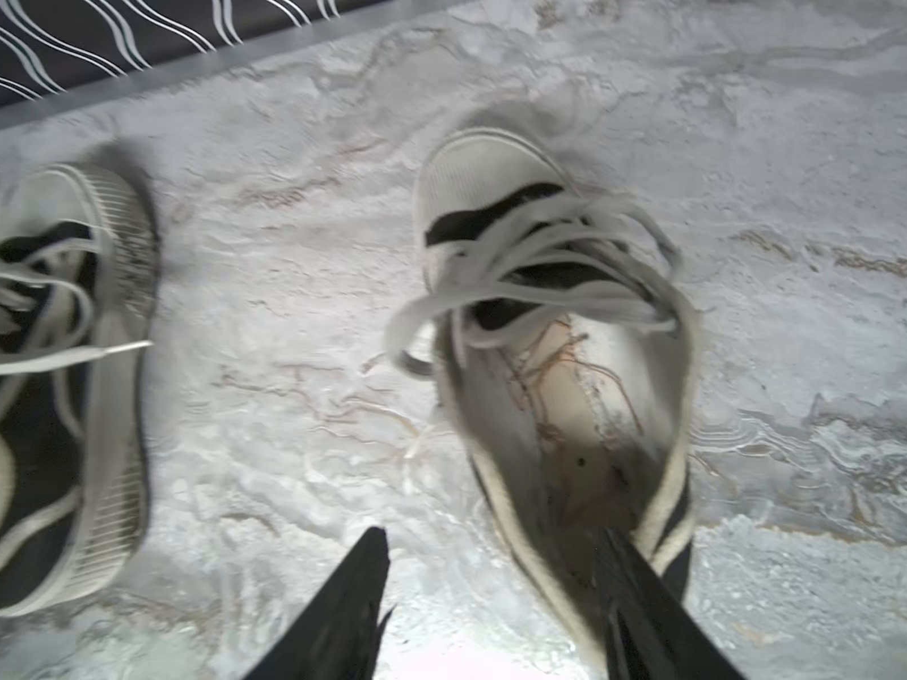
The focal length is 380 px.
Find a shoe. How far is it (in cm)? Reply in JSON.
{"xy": [63, 287], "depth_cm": 23.6}
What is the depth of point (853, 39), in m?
0.23
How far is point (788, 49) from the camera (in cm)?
22.9
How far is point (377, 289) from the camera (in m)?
0.24
